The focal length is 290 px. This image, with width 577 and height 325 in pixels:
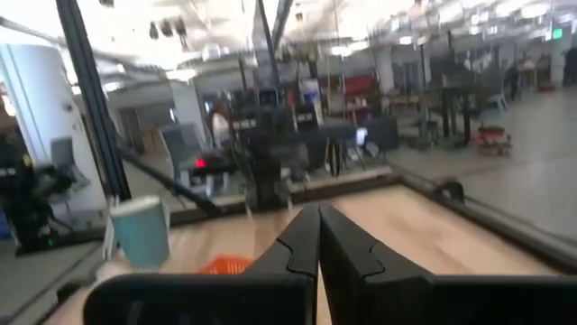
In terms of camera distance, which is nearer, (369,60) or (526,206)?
(526,206)

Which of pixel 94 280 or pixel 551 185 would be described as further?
pixel 551 185

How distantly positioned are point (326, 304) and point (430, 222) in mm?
285

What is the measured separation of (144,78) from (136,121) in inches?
23.75

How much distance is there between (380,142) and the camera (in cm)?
426.9

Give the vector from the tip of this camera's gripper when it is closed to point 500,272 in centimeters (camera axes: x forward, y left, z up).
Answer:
(27.3, -27.0, -12.4)

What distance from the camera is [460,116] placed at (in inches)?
160.67

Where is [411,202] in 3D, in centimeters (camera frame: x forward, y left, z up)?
(65.0, -27.4, -8.5)

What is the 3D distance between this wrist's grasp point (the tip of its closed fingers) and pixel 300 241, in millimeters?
36

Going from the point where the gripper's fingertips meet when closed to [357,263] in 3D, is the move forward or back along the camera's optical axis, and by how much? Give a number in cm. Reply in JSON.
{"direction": "back", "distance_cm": 4.6}

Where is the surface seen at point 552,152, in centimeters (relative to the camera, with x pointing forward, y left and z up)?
(328.7, -299.6, 14.2)

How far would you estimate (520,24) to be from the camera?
3.735 m

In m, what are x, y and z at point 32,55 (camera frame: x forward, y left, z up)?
(3.442, 3.046, 1.297)

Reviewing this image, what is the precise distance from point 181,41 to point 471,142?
4113 mm

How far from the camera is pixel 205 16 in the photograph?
3.894m

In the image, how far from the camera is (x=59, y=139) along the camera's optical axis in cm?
350.5

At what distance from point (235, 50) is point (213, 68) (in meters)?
0.395

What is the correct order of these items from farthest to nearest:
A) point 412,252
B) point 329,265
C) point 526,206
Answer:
point 526,206 → point 412,252 → point 329,265

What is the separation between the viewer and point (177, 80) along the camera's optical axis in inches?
157.29

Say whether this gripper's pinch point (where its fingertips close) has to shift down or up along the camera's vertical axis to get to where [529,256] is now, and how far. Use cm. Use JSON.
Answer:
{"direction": "down", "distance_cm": 11.0}

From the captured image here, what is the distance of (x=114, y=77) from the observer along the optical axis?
12.923 feet

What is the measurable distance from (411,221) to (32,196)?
0.900m

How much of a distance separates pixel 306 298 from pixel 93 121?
806mm

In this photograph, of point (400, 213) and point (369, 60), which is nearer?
point (400, 213)

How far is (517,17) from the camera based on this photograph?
3730 millimetres

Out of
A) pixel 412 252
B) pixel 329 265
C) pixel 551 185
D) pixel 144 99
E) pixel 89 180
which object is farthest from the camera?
pixel 144 99

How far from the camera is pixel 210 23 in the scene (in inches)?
154.10
